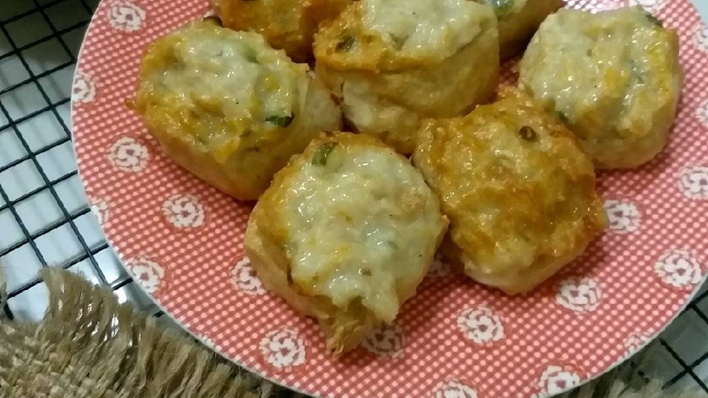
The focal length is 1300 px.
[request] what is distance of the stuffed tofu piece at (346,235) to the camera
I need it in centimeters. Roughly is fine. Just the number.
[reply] 35
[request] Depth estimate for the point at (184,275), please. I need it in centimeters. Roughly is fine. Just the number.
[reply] 36
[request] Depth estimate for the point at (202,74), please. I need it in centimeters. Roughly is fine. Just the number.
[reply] 38
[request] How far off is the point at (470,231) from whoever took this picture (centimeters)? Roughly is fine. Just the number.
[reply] 36
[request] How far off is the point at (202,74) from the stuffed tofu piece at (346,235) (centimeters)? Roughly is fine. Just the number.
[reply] 7
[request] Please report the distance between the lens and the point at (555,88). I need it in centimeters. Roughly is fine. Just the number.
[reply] 39
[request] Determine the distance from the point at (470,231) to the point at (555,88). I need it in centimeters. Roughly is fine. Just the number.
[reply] 5
